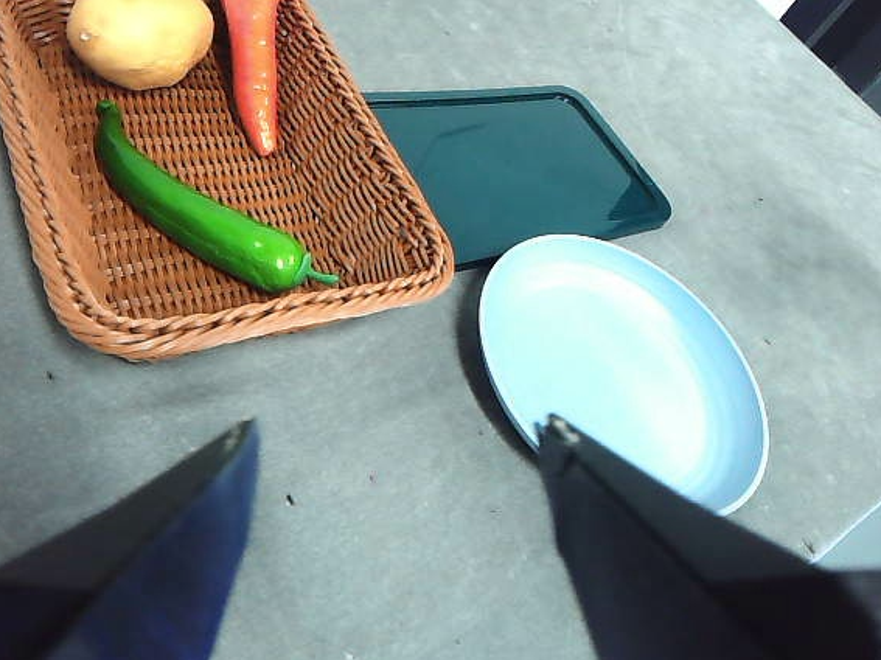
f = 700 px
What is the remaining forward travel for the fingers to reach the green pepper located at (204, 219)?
24.2 cm.

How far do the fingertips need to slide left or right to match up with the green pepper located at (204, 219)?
10.1 cm left.

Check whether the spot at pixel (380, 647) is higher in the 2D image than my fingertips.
No.

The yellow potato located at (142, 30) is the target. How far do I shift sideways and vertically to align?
14.4 cm left, 7.2 cm up.

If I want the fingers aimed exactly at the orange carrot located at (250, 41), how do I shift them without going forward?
9.4 cm left, 6.7 cm up.

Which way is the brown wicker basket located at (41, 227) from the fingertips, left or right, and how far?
15.0 cm left.

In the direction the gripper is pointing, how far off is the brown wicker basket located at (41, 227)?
18.1 cm.

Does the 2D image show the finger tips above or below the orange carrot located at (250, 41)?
Below.

